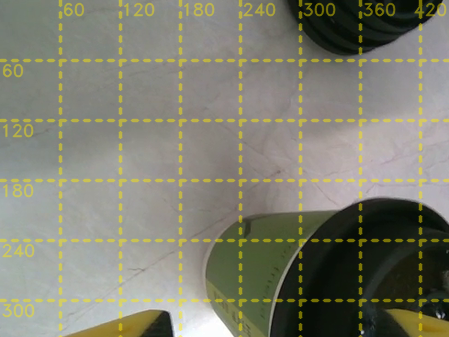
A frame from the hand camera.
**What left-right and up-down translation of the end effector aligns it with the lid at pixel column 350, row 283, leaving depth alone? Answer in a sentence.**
Move 2.1 centimetres to the right and 0.7 centimetres up.

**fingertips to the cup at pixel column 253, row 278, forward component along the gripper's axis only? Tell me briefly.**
The cup at pixel column 253, row 278: 3.7 centimetres.

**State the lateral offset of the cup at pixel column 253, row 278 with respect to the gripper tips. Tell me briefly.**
Estimate: 0.7 centimetres to the left.

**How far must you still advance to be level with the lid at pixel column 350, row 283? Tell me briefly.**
Still 0.9 centimetres.

